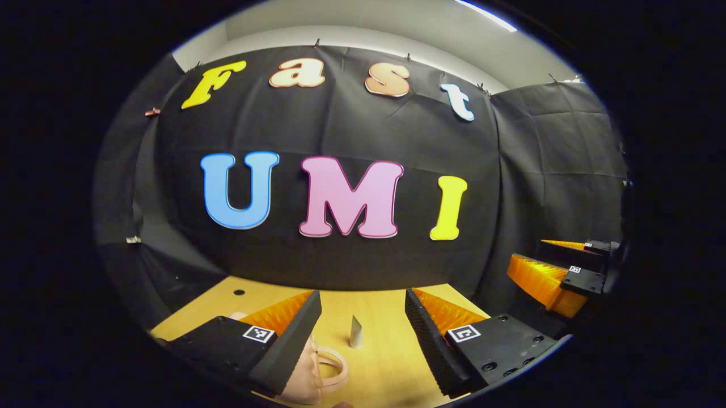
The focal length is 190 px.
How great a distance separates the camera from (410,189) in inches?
27.44

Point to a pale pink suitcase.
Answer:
(309, 371)

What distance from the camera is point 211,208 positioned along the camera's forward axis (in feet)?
1.860

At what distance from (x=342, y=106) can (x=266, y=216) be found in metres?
0.587

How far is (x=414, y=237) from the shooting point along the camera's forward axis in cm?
71.3

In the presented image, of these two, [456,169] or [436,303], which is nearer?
[436,303]

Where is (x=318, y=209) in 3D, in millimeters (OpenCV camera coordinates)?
(-162, 8, 651)

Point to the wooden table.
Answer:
(391, 362)

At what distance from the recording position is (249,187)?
23.67 inches

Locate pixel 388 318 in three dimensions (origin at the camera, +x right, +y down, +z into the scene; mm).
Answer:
(95, 459, 540)

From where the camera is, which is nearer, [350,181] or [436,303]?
[436,303]

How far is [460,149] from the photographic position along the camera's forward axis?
72.2cm

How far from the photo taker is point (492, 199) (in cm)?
76.2

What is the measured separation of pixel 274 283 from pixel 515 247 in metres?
1.199

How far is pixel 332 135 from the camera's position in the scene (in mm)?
648

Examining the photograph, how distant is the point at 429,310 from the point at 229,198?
30.43 inches

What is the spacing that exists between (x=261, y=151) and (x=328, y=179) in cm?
30.8

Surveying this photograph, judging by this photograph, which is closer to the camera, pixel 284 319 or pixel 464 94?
pixel 284 319

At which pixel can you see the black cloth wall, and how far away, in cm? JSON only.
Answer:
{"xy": [351, 260], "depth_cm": 69.3}

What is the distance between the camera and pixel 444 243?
0.738 metres

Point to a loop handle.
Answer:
(332, 365)
